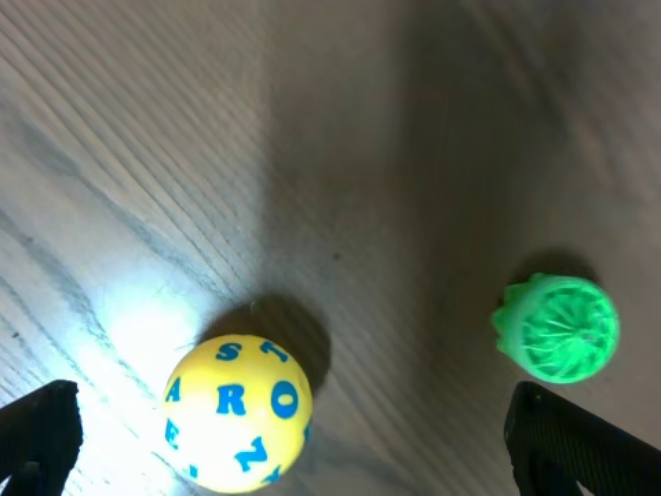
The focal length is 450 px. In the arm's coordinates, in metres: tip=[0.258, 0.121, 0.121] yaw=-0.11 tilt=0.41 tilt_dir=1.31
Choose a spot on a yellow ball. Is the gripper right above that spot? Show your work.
Yellow ball: pixel (236, 411)
Where the gripper would land: (268, 300)
Error right in the picture ≈ -0.014 m
Error up in the picture ≈ -0.032 m
Picture right, in the arm's axes = (cos(yaw), sin(yaw)) = (cos(-0.11), sin(-0.11)) = (0.994, -0.110)
Picture up, in the arm's axes = (-sin(yaw), cos(yaw)) = (0.110, 0.994)
Move = error right × picture right + error up × picture up = -0.014 × (0.994, -0.110) + (-0.032) × (0.110, 0.994) = (-0.017, -0.030) m
Target = tip + move = (0.258, 0.121) + (-0.017, -0.030) = (0.241, 0.091) m
Distance to move = √((-0.017)² + (-0.030)²) = 0.034 m
Lined up (within 0.02 m)? 0.034 ≥ 0.02, so no
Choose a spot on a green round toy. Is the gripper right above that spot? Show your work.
Green round toy: pixel (557, 324)
Where the gripper would land: (268, 300)
Error right in the picture ≈ 0.136 m
Error up in the picture ≈ -0.007 m
Picture right, in the arm's axes = (cos(yaw), sin(yaw)) = (cos(-0.11), sin(-0.11)) = (0.994, -0.110)
Picture up, in the arm's axes = (-sin(yaw), cos(yaw)) = (0.110, 0.994)
Move = error right × picture right + error up × picture up = 0.136 × (0.994, -0.110) + (-0.007) × (0.110, 0.994) = (0.134, -0.022) m
Target = tip + move = (0.258, 0.121) + (0.134, -0.022) = (0.392, 0.099) m
Distance to move = √(0.134² + (-0.022)²) = 0.136 m
Lined up (within 0.02 m)? 0.136 ≥ 0.02, so no
